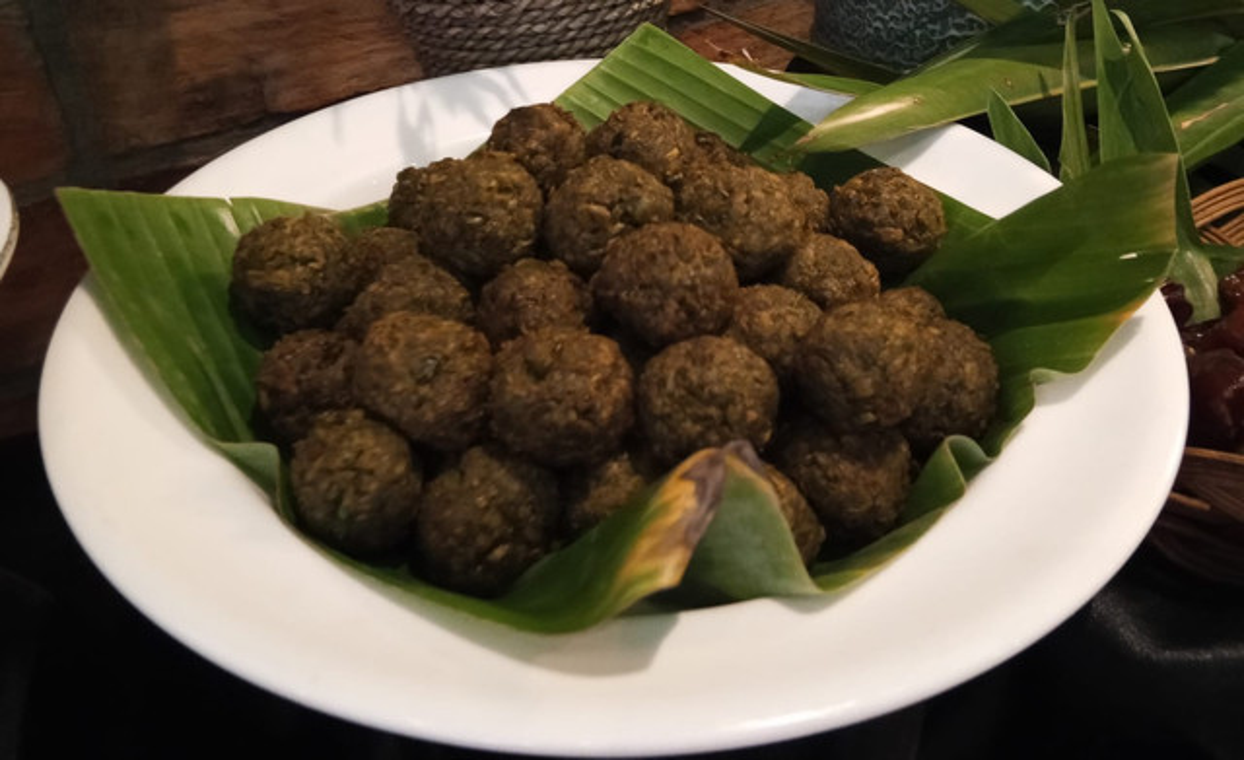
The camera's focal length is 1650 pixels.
- larger camera distance the point at (331, 444) or the point at (43, 148): the point at (43, 148)
- larger camera distance the pile of falafel or the point at (813, 92): the point at (813, 92)
- the fried food ball @ (484, 521) z-depth: 414 mm
- the point at (383, 387) camera depth: 421 mm
